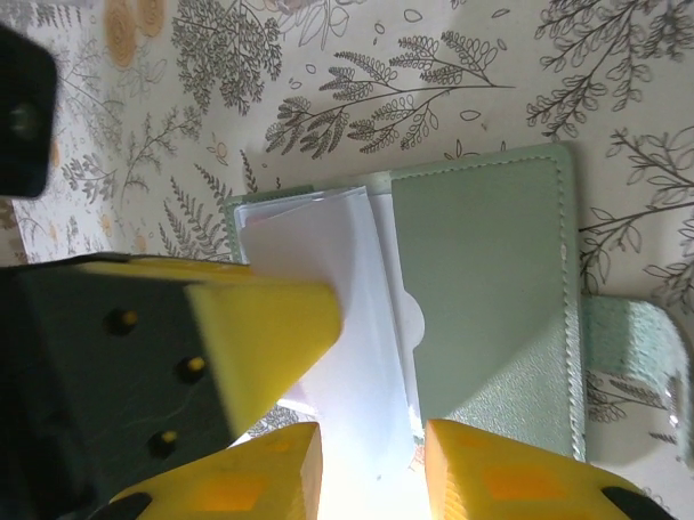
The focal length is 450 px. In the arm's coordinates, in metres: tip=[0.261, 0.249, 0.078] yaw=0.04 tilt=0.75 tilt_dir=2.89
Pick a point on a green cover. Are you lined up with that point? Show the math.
Green cover: pixel (491, 309)
Spot straight below the gripper: (500, 353)
Error right in the picture ≈ -0.003 m
Error up in the picture ≈ 0.014 m
Picture right, in the arm's axes = (cos(yaw), sin(yaw)) = (cos(0.04), sin(0.04)) = (0.999, 0.040)
Picture up, in the arm's axes = (-sin(yaw), cos(yaw)) = (-0.040, 0.999)
Move = error right * picture right + error up * picture up = -0.003 * (0.999, 0.040) + 0.014 * (-0.040, 0.999) = (-0.004, 0.014) m
Goal = tip + move = (0.261, 0.249) + (-0.004, 0.014) = (0.257, 0.263) m
Length of the move = sqrt((-0.004)^2 + 0.014^2) = 0.015 m
Lined up (within 0.02 m)? 0.015 < 0.02, so yes
